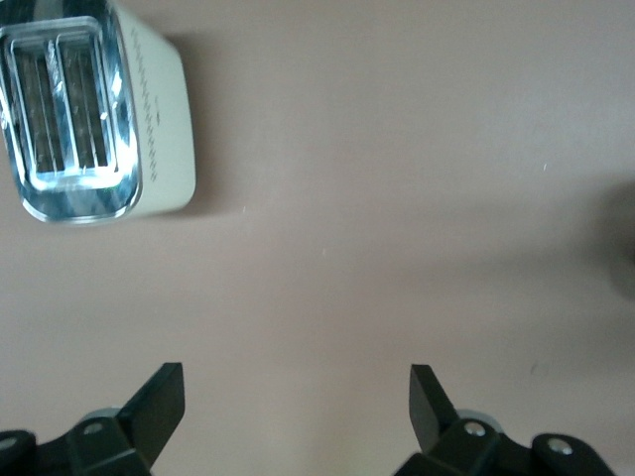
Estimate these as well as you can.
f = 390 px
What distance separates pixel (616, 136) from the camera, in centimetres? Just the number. 53.0
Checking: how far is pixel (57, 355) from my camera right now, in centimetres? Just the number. 65.6
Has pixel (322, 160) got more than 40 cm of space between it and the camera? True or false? true
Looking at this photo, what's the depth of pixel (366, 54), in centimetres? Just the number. 54.1
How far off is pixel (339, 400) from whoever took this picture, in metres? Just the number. 0.626
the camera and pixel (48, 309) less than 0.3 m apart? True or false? false
